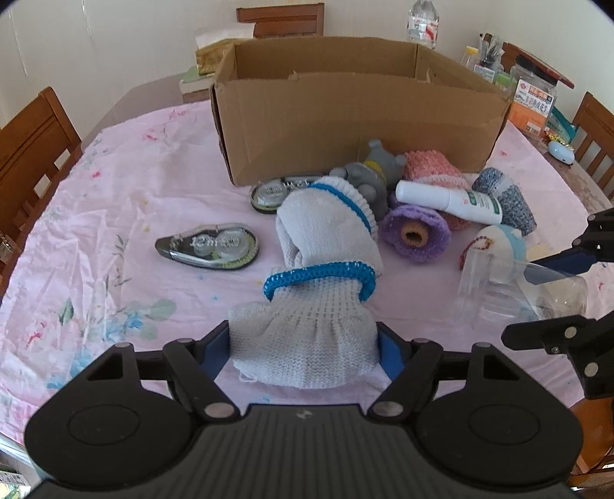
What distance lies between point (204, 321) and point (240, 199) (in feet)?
0.391

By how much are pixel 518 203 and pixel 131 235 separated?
35.6 cm

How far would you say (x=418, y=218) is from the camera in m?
0.193

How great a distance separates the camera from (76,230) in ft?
0.770

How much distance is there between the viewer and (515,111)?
0.356 metres

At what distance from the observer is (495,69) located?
0.416m

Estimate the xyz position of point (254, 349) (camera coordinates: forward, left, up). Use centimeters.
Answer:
(12.4, 2.2, -4.1)

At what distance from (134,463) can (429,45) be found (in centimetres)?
67.8

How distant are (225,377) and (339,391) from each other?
69 millimetres

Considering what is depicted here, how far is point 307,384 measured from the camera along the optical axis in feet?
0.389

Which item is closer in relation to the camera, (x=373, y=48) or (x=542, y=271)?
(x=542, y=271)

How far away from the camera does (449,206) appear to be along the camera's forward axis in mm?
191

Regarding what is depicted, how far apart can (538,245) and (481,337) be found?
0.347 ft

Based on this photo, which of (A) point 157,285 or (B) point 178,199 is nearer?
(A) point 157,285

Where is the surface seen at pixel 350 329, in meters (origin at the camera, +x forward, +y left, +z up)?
(0.121, -0.020, -0.031)

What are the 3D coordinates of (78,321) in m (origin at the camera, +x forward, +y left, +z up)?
(0.175, 0.184, -0.052)

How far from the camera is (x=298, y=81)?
7.26 inches

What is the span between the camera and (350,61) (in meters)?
0.348

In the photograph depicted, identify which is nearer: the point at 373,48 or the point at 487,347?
the point at 487,347

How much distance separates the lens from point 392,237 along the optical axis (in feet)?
0.684

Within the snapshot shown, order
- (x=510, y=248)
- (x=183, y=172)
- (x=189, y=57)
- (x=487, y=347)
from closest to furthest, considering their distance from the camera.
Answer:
1. (x=487, y=347)
2. (x=510, y=248)
3. (x=183, y=172)
4. (x=189, y=57)

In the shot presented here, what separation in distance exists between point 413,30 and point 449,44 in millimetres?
1060

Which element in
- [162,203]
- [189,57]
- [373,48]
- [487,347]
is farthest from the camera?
[189,57]
